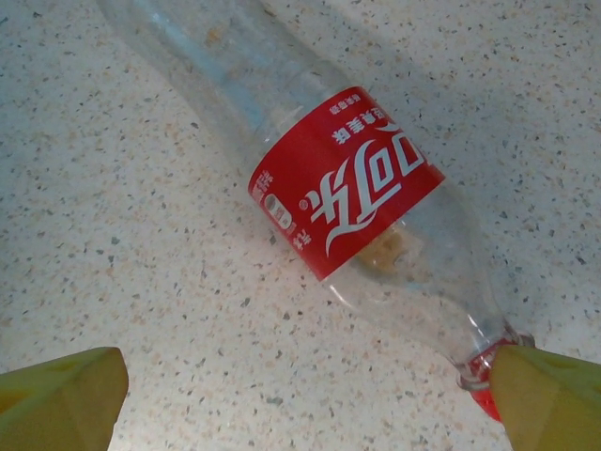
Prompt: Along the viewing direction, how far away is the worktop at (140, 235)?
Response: It's about 7.1 in away.

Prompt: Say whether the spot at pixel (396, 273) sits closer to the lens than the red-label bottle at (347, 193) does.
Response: No

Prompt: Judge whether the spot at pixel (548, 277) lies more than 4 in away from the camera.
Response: Yes

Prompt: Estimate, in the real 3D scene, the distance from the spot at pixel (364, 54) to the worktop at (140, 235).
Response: 5.7 in

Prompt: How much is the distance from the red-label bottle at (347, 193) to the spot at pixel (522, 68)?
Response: ~5.4 in

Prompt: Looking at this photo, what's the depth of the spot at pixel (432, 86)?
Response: It's about 7.3 in away.

